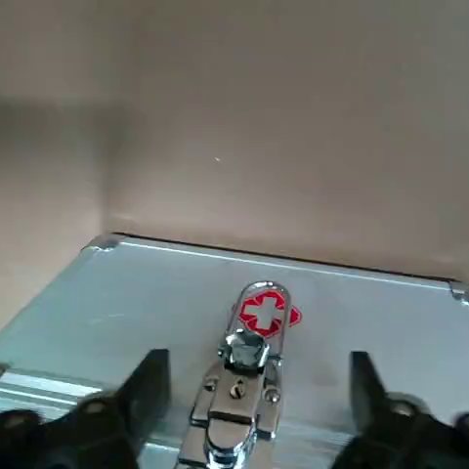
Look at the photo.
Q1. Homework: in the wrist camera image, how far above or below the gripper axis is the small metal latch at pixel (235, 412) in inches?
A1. 0.4 inches down

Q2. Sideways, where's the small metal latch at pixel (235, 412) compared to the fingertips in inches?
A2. 0.3 inches to the left

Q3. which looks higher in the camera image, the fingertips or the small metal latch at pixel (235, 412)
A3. the fingertips

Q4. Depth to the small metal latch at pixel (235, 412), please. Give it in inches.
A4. 5.4 inches

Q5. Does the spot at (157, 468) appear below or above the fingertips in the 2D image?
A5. below

